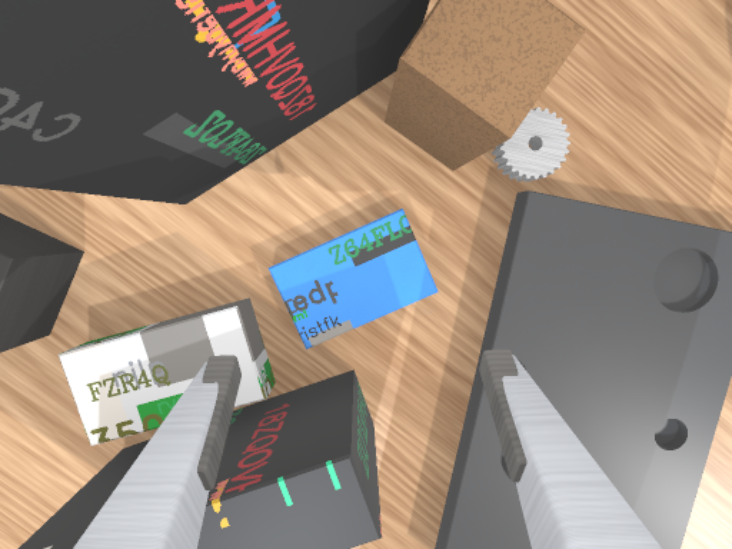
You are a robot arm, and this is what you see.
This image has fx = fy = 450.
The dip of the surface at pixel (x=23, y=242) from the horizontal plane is 90 deg.
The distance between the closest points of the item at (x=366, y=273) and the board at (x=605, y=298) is 2.7 cm.
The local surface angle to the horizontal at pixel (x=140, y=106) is 90 deg.
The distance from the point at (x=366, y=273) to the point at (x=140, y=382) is 10.2 cm.
